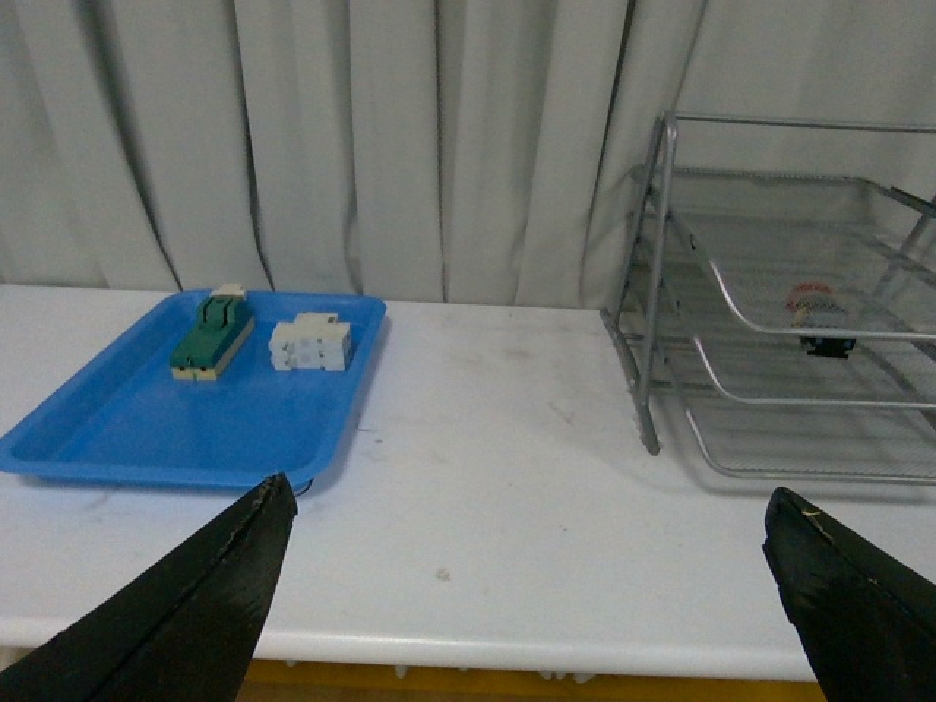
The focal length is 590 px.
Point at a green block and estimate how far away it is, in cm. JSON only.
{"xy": [212, 334], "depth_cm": 60.5}
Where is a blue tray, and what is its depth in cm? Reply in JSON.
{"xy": [132, 432], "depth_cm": 51.5}
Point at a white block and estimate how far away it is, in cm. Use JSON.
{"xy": [310, 345], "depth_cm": 58.9}
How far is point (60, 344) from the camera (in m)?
0.639
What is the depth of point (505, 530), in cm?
43.4
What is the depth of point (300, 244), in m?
0.700
